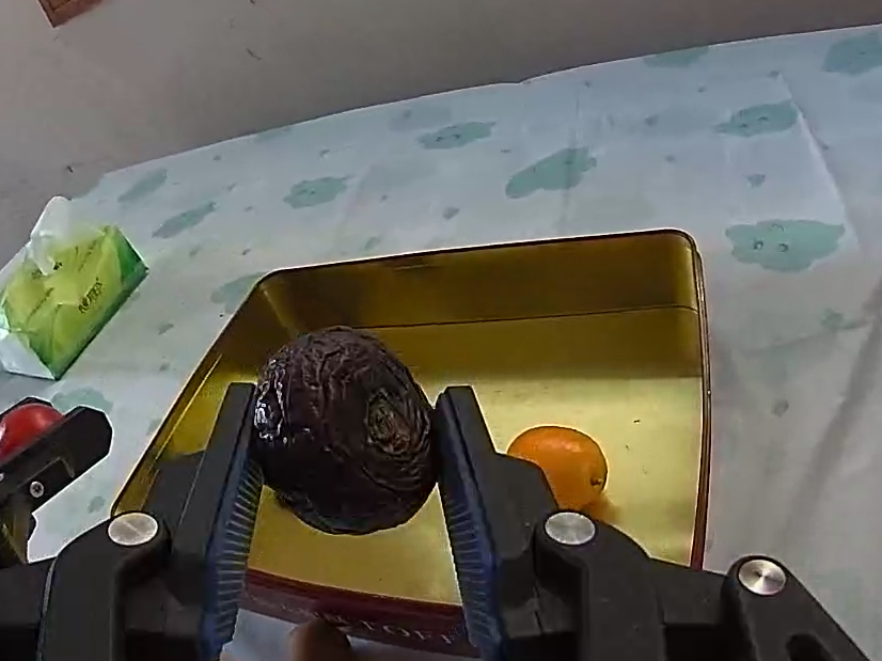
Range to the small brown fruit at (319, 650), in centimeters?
It's roughly 20.5 centimeters from the lens.
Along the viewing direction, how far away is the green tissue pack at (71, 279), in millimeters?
Its depth is about 501 millimeters.
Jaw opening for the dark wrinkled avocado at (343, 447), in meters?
I'd estimate 0.030 meters.
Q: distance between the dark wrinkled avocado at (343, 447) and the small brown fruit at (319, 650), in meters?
~0.157 meters
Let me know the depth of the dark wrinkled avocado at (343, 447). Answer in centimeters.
Estimated at 10.0 centimeters.
